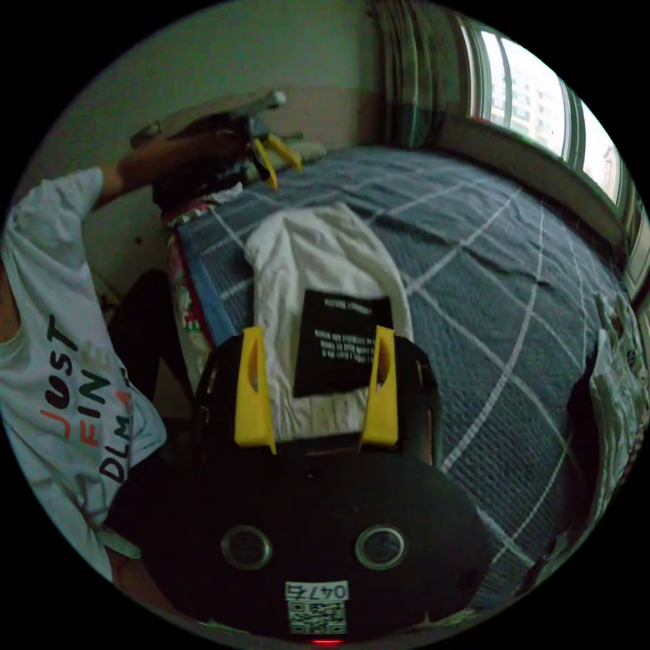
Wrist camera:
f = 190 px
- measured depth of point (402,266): 35.8 cm
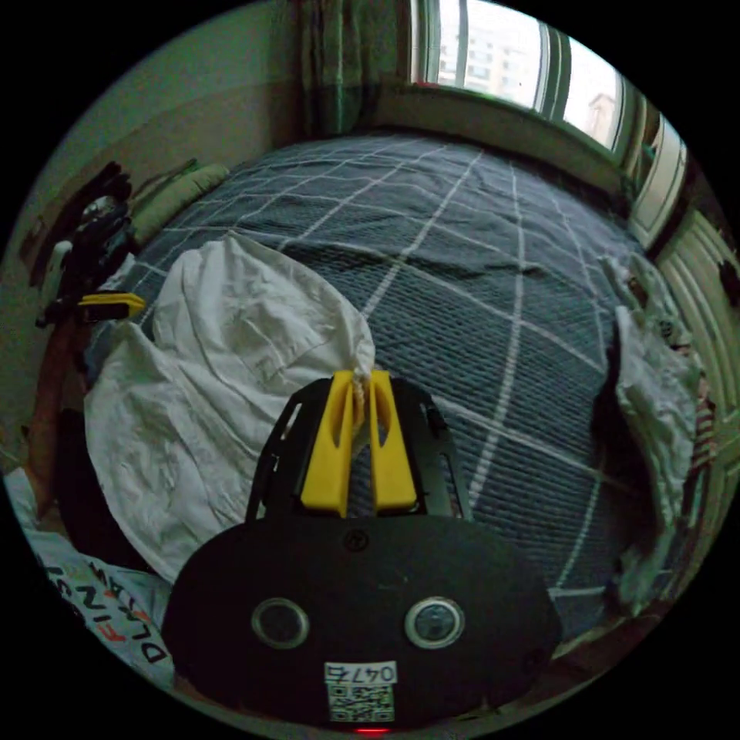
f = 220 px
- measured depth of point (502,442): 23.6 cm
